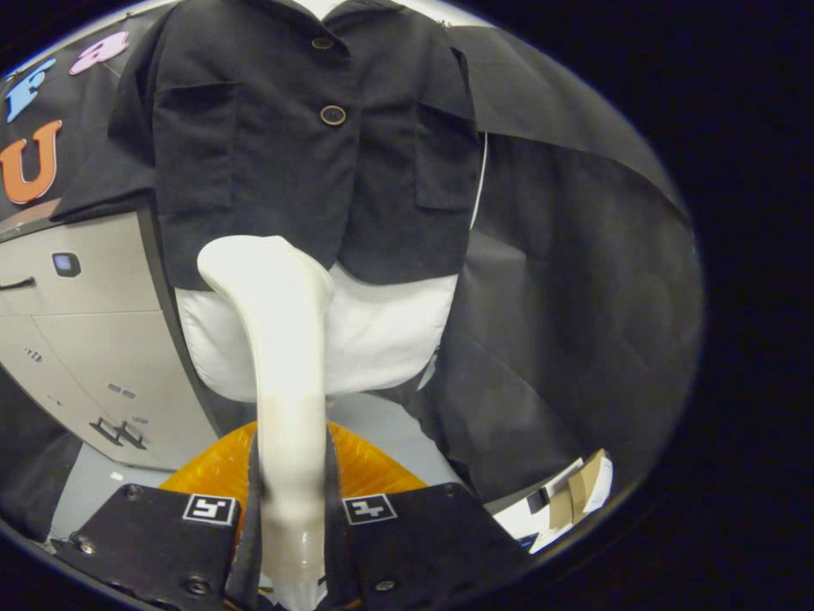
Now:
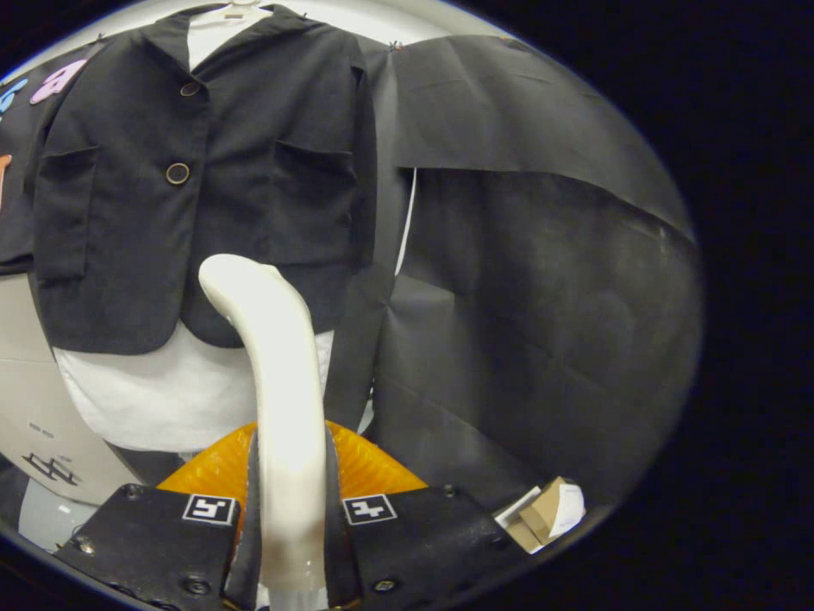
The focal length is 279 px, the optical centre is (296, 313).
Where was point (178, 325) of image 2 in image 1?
[335, 260]
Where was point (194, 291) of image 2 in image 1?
[351, 228]
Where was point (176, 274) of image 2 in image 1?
[337, 209]
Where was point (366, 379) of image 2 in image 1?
hidden
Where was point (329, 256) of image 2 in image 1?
[460, 207]
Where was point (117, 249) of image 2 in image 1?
[272, 181]
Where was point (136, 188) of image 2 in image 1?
[289, 123]
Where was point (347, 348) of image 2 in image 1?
hidden
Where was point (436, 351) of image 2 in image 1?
[507, 309]
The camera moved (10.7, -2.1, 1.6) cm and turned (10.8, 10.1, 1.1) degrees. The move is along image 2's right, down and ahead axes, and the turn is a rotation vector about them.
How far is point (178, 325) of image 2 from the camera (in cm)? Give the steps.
Same point in image 1: (335, 260)
Lens distortion: too large to triangulate
Depth by eye ≈ 27.1 cm
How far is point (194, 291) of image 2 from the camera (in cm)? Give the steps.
Same point in image 1: (351, 228)
Lens distortion: too large to triangulate
Depth by eye ≈ 26.4 cm
